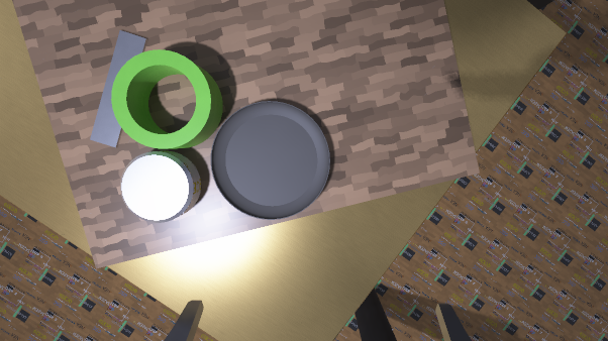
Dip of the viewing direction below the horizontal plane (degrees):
85 deg
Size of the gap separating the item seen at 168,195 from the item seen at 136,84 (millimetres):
4 mm
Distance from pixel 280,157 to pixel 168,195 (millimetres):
138 mm
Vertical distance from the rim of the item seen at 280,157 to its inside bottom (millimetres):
10 mm
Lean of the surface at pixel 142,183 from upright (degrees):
90 deg
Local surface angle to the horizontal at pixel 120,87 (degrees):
0 deg
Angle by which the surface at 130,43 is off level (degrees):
0 deg
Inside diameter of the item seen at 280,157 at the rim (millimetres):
145 mm
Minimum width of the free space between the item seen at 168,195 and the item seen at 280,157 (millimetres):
19 mm
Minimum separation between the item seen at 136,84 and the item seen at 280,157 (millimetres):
7 mm
